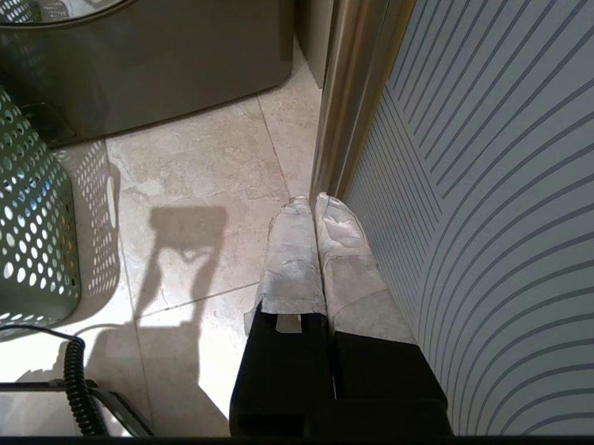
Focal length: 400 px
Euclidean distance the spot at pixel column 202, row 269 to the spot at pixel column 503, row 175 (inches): 22.7
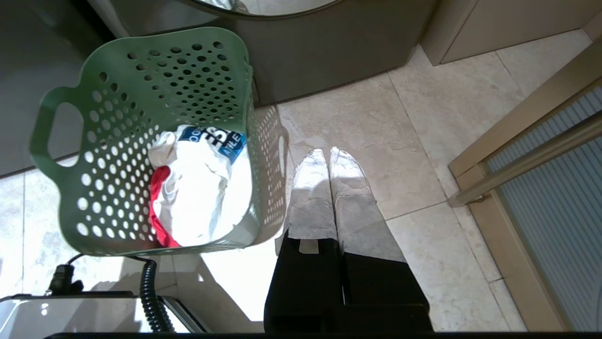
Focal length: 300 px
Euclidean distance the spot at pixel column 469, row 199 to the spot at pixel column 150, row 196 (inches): 26.0
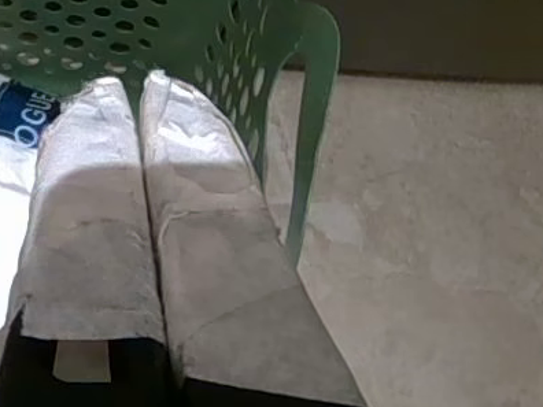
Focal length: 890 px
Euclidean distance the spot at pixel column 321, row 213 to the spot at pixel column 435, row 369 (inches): 5.9
